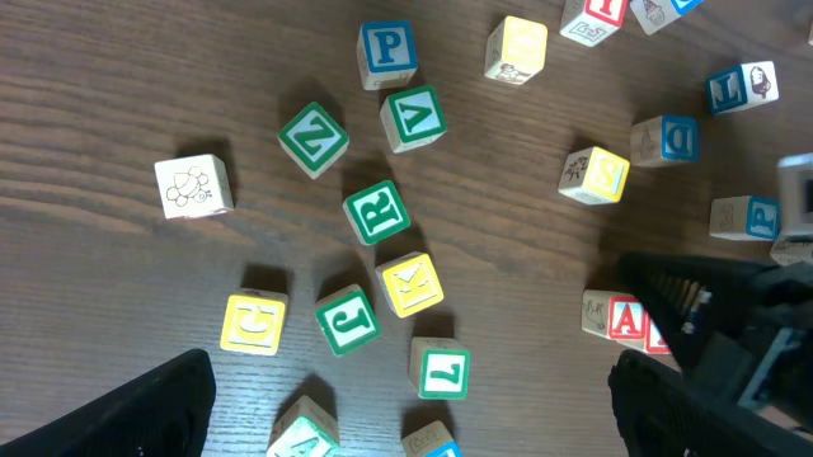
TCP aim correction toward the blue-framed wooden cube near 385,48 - 14 mm to the left, 61 mm up
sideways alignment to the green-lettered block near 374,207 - 20 mm to the left
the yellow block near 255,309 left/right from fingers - 83 mm to the left
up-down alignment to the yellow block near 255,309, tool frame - 66 mm down
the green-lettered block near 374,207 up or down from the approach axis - down
